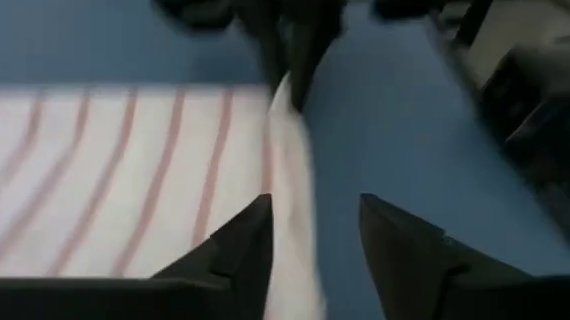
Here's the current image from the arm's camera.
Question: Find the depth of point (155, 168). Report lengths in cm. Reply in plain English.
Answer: The estimated depth of point (155, 168) from the camera is 19.8 cm.

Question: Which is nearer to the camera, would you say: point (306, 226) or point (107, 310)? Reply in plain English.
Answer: Between point (306, 226) and point (107, 310), the one that comes first in depth is point (107, 310).

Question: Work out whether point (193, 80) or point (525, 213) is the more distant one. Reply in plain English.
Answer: Ranking point (193, 80) and point (525, 213) by depth, the farther comes out as point (193, 80).

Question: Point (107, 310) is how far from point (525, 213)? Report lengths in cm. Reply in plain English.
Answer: distance from point (525, 213) to point (107, 310) is roughly 20.7 cm

